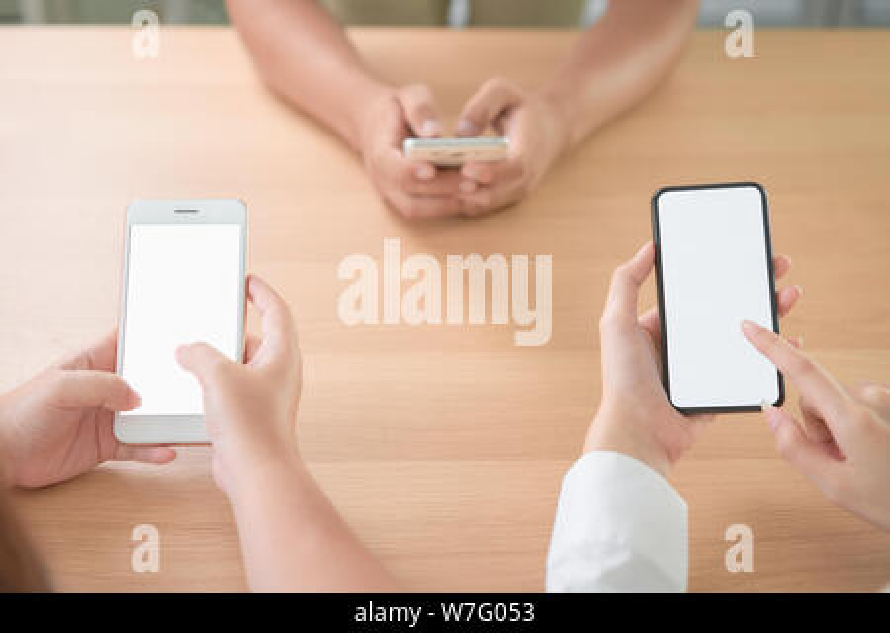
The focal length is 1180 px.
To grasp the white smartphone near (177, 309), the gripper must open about 0.076 m.
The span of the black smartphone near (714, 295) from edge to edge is 0.071 m.
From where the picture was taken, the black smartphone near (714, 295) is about 0.729 m away.
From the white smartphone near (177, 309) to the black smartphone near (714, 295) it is 0.334 m.
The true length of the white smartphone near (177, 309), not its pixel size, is 0.153 m.
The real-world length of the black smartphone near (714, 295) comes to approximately 0.141 m.
